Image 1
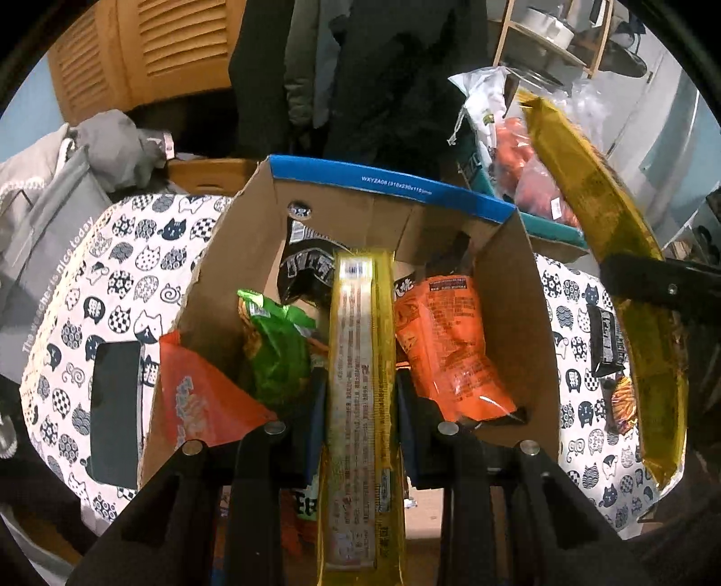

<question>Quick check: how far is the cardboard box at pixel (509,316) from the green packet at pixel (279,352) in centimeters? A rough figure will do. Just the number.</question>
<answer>18</answer>
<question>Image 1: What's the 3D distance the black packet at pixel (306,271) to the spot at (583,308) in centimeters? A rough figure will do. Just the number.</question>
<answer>39</answer>
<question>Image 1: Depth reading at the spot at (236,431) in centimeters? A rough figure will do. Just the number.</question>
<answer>10</answer>
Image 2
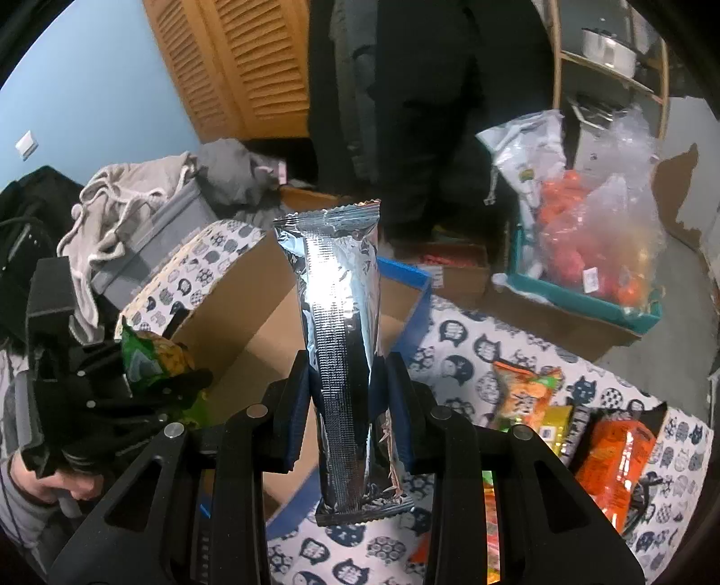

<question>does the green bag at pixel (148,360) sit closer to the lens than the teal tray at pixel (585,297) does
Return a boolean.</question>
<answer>true</answer>
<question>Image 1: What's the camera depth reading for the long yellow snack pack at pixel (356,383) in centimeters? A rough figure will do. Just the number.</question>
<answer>11</answer>
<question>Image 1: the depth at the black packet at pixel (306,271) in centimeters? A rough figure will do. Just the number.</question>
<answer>23</answer>
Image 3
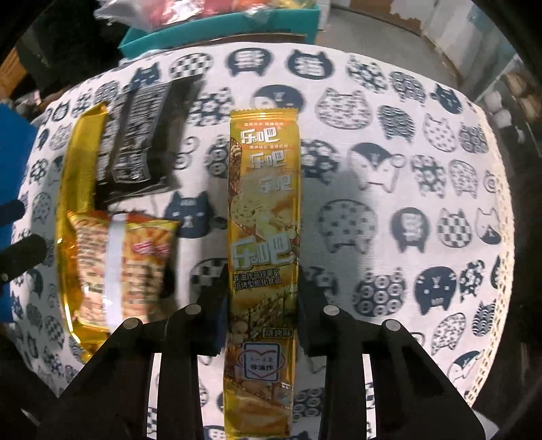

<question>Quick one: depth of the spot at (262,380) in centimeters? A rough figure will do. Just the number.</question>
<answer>8</answer>
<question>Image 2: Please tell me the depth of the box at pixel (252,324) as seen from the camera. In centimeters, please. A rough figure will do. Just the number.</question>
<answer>39</answer>
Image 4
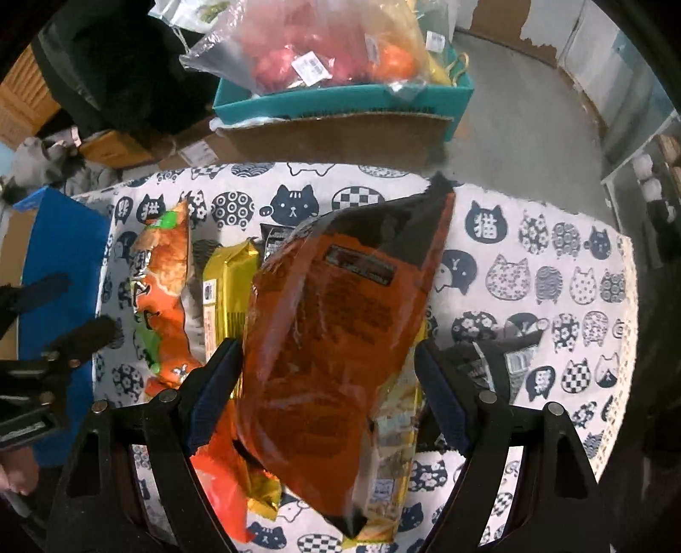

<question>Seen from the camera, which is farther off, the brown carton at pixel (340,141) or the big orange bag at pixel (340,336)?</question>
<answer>brown carton</answer>
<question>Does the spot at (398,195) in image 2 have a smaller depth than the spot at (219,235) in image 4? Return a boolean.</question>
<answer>false</answer>
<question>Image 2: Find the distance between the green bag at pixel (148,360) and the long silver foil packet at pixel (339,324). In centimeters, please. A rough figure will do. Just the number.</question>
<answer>15</answer>
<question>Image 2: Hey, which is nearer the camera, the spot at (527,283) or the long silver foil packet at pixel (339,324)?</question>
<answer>long silver foil packet at pixel (339,324)</answer>
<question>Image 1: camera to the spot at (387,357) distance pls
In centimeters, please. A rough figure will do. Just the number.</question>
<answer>12</answer>
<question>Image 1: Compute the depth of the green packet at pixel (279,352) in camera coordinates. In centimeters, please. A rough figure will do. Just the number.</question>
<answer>18</answer>
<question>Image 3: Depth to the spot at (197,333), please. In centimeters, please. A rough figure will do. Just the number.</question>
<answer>7</answer>
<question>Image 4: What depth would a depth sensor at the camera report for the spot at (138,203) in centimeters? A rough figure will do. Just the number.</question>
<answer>22</answer>
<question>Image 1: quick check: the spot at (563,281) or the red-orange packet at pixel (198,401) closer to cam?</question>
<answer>red-orange packet at pixel (198,401)</answer>
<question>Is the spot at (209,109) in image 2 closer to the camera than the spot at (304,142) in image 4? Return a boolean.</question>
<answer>false</answer>
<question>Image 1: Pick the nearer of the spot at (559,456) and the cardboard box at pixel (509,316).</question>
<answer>spot at (559,456)</answer>
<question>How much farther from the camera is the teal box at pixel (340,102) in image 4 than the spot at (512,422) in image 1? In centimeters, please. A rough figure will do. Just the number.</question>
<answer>11</answer>
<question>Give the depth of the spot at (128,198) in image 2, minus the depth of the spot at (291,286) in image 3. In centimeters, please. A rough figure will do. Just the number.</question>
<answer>44</answer>
